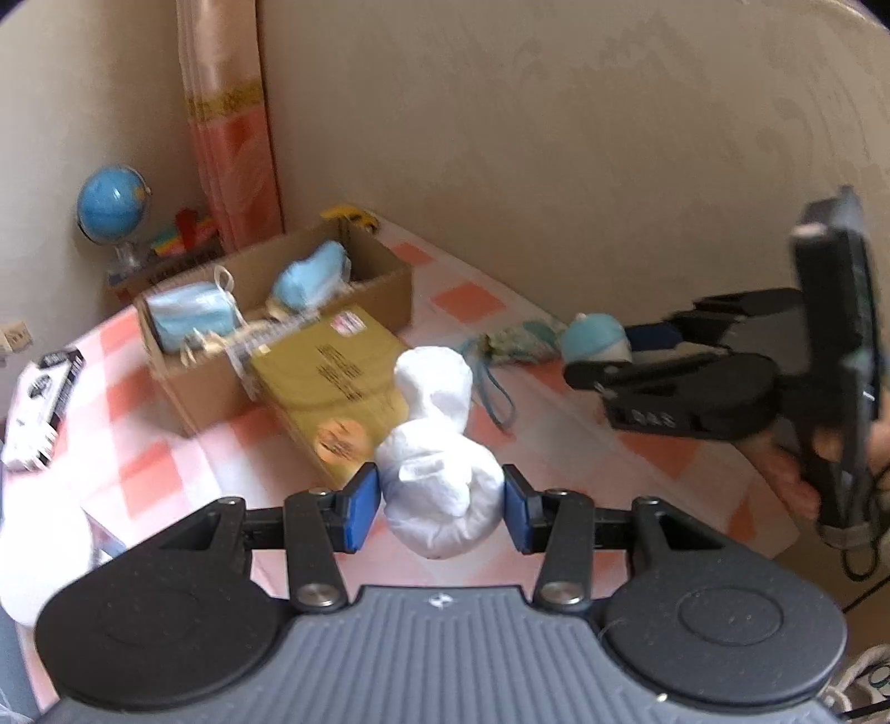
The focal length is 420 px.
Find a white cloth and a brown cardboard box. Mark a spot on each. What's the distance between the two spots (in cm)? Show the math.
White cloth: at (440, 481), depth ≈ 12.8 cm
Brown cardboard box: at (205, 393), depth ≈ 26.7 cm
Gap in the image plane ≈ 17.2 cm
Depth gap = 26.7 − 12.8 = 13.9 cm
Straight-line distance = √(gap in the image plane² + depth gap²) = √(17.2² + 13.9²) = 22.1 cm
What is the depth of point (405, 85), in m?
0.398
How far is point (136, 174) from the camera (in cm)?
74.5
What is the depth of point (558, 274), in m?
0.379
